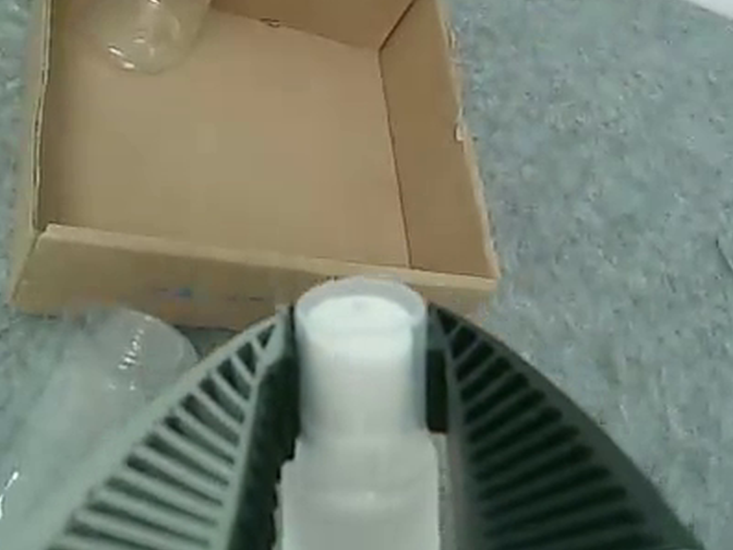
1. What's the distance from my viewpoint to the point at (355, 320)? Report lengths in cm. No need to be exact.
About 13 centimeters.
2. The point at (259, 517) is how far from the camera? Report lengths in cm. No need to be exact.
About 10 centimeters.
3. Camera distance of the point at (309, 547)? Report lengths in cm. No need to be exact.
About 14 centimeters.
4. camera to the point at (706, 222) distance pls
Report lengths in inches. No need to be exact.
About 22 inches.
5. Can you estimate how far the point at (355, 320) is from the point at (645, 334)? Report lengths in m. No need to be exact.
About 0.40 meters.
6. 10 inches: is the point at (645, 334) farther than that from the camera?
Yes.
